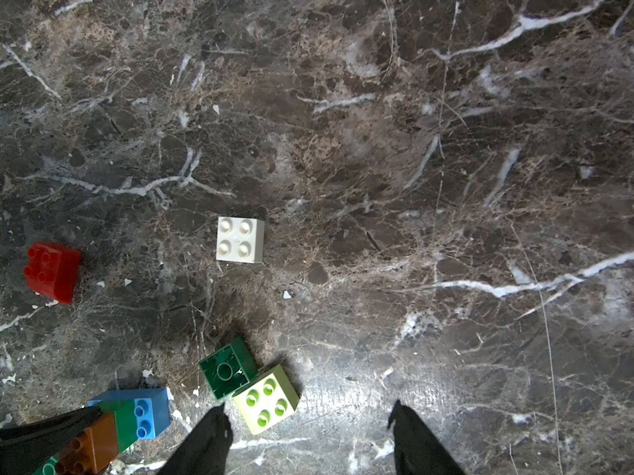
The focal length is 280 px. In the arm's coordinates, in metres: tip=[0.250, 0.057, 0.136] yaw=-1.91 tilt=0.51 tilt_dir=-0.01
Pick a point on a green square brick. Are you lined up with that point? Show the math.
Green square brick: at (228, 367)
Spot straight below the gripper: (338, 329)
Gap right in the image ≈ -0.086 m
Gap up in the image ≈ -0.029 m
Image right, in the arm's axes = (cos(yaw), sin(yaw)) = (cos(-1.91), sin(-1.91)) = (-0.333, -0.943)
Image up, in the arm's axes = (-sin(yaw), cos(yaw)) = (0.943, -0.333)
Move = gap right × image right + gap up × image up = -0.086 × (-0.333, -0.943) + (-0.029) × (0.943, -0.333) = (0.001, 0.091) m
Target = tip + move = (0.250, 0.057) + (0.001, 0.091) = (0.251, 0.148) m
Length of the move = √(0.001² + 0.091²) = 0.091 m
Lined up (within 0.02 m)? 0.091 ≥ 0.02, so no
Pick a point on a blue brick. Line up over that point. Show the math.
Blue brick: at (153, 418)
Spot straight below the gripper: (338, 329)
Gap right in the image ≈ -0.151 m
Gap up in the image ≈ -0.071 m
Image right, in the arm's axes = (cos(yaw), sin(yaw)) = (cos(-1.91), sin(-1.91)) = (-0.333, -0.943)
Image up, in the arm's axes = (-sin(yaw), cos(yaw)) = (0.943, -0.333)
Move = gap right × image right + gap up × image up = -0.151 × (-0.333, -0.943) + (-0.071) × (0.943, -0.333) = (-0.017, 0.166) m
Target = tip + move = (0.250, 0.057) + (-0.017, 0.166) = (0.233, 0.223) m
Length of the move = √((-0.017)² + 0.166²) = 0.167 m
Lined up already (within 0.02 m)? 0.167 ≥ 0.02, so no
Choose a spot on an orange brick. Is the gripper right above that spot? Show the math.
Orange brick: at (92, 449)
Spot straight below the gripper: (338, 329)
Gap right in the image ≈ -0.168 m
Gap up in the image ≈ -0.074 m
Image right, in the arm's axes = (cos(yaw), sin(yaw)) = (cos(-1.91), sin(-1.91)) = (-0.333, -0.943)
Image up, in the arm's axes = (-sin(yaw), cos(yaw)) = (0.943, -0.333)
Move = gap right × image right + gap up × image up = -0.168 × (-0.333, -0.943) + (-0.074) × (0.943, -0.333) = (-0.014, 0.183) m
Target = tip + move = (0.250, 0.057) + (-0.014, 0.183) = (0.236, 0.240) m
Length of the move = √((-0.014)² + 0.183²) = 0.184 m
Lined up (within 0.02 m)? 0.184 ≥ 0.02, so no
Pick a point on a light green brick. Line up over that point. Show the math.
Light green brick: at (267, 402)
Spot straight below the gripper: (338, 329)
Gap right in the image ≈ -0.052 m
Gap up in the image ≈ -0.050 m
Image right, in the arm's axes = (cos(yaw), sin(yaw)) = (cos(-1.91), sin(-1.91)) = (-0.333, -0.943)
Image up, in the arm's axes = (-sin(yaw), cos(yaw)) = (0.943, -0.333)
Move = gap right × image right + gap up × image up = -0.052 × (-0.333, -0.943) + (-0.050) × (0.943, -0.333) = (-0.030, 0.066) m
Target = tip + move = (0.250, 0.057) + (-0.030, 0.066) = (0.220, 0.123) m
Length of the move = √((-0.030)² + 0.066²) = 0.072 m
Lined up already (within 0.02 m)? 0.072 ≥ 0.02, so no
